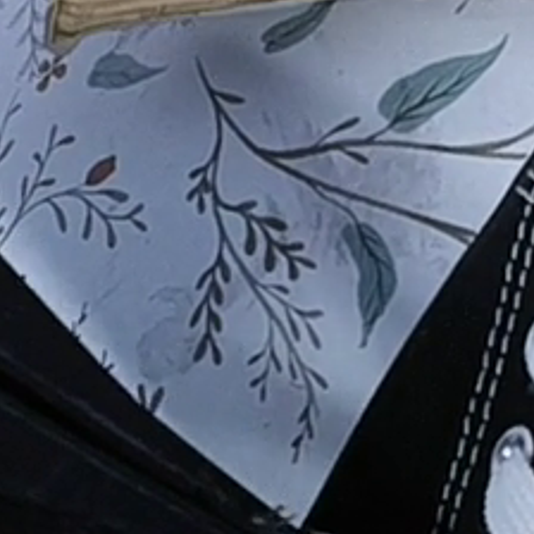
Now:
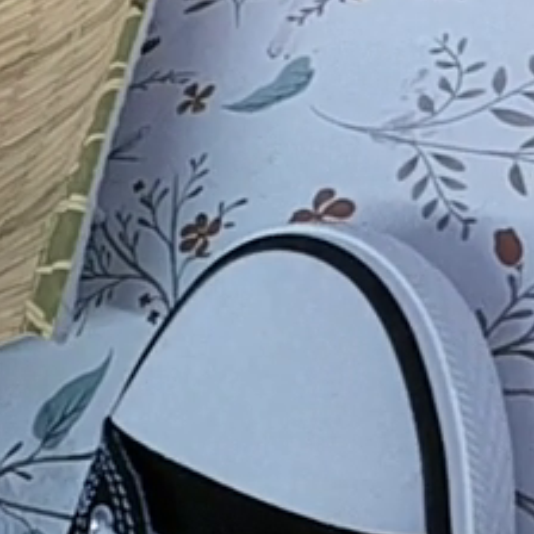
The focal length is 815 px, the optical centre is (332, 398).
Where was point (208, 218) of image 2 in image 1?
out of view
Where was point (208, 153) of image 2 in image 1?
out of view
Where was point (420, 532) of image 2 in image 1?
out of view
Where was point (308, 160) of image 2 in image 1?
out of view
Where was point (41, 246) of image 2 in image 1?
out of view
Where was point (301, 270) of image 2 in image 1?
out of view
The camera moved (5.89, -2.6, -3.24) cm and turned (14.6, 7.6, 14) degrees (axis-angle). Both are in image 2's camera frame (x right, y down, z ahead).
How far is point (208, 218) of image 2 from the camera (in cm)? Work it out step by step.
In image 1: out of view, so can't triangulate
Depth ≈ 21.1 cm
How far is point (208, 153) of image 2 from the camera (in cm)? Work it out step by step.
In image 1: out of view, so can't triangulate
Depth ≈ 21.9 cm
